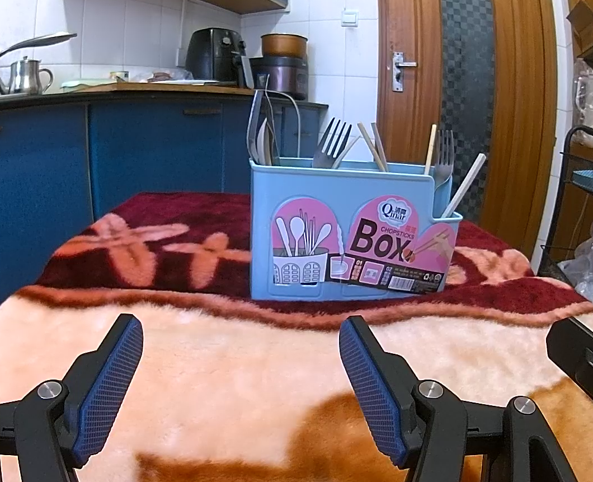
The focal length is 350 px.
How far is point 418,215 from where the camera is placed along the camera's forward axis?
0.274 m

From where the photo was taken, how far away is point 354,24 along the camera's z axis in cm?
142.4

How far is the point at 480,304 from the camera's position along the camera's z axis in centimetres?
28.4

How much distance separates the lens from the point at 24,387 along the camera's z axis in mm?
142

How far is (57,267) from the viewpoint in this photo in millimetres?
280

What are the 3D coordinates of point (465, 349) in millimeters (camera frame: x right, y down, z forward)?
(126, 79, 224)

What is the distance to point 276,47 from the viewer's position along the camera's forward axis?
1413 mm

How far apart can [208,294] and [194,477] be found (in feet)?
0.540

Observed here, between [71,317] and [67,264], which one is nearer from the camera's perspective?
[71,317]

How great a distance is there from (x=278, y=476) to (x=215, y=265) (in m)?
0.222

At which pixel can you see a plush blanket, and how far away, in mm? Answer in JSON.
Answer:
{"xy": [252, 383], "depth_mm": 185}

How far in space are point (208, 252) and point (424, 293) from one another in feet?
0.715

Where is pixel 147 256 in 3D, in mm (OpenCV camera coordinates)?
(-148, 17, 323)

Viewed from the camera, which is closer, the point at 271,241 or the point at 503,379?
the point at 503,379

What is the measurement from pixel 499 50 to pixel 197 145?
1.338 m

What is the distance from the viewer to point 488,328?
0.248 metres

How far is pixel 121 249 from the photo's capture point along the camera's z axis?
0.327 meters

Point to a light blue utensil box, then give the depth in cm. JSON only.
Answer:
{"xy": [350, 232], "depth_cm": 26.6}
